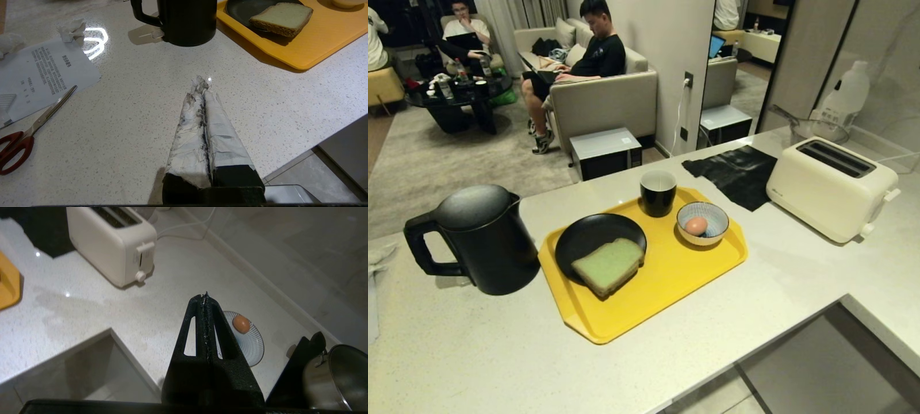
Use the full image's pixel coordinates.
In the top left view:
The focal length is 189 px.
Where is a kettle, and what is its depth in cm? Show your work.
Pixel: (187, 20)
Opposite edges: (145, 23), (216, 23)
Size in pixels = 216 - 145 = 71 px
Actual size ≈ 16.3 cm
Distance = focal length * actual size / size in pixels = 189 * 16.3 / 71 = 43.4 cm
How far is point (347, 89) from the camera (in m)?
0.347
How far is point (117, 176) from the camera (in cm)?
28.1
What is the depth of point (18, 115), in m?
0.368
